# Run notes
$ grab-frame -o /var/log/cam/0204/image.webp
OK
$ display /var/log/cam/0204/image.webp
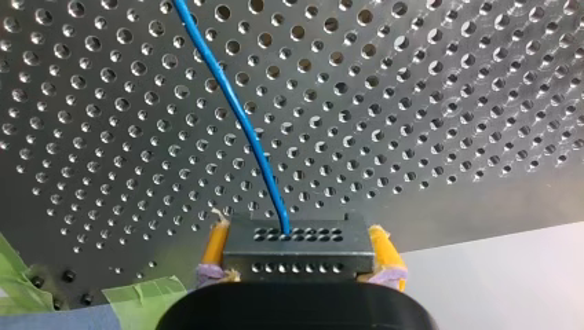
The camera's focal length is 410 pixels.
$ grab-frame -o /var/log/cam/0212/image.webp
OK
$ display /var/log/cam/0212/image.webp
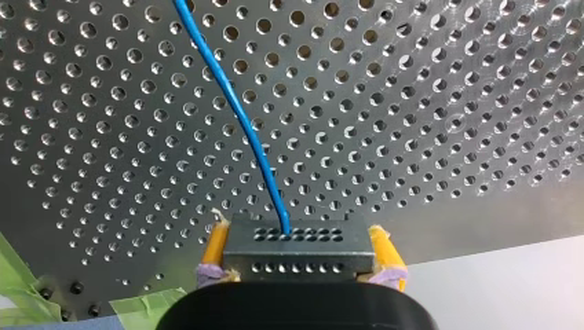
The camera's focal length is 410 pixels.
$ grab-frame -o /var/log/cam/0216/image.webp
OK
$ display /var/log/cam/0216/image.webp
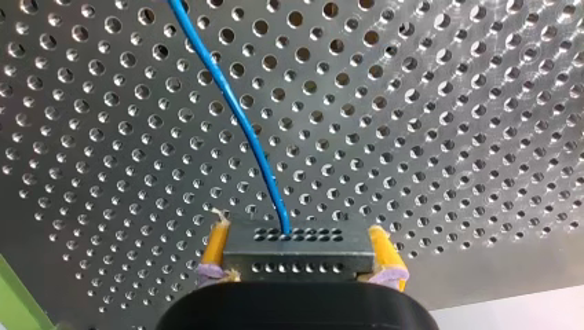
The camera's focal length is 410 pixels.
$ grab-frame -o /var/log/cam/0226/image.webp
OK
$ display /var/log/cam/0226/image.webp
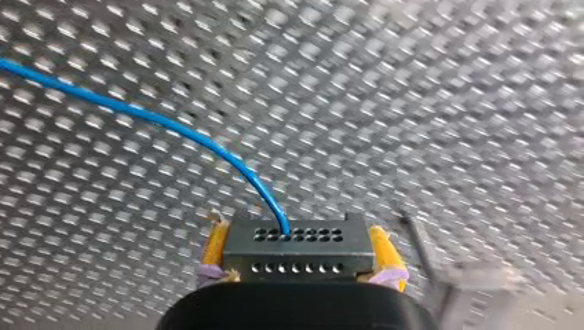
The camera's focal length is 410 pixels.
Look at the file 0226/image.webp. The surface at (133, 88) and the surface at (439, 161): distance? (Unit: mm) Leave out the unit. 209
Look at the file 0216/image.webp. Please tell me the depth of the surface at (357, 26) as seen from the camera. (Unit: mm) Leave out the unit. 230
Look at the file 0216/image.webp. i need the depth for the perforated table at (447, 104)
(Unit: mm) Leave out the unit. 256
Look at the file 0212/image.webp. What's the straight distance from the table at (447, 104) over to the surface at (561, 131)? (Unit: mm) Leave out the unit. 86
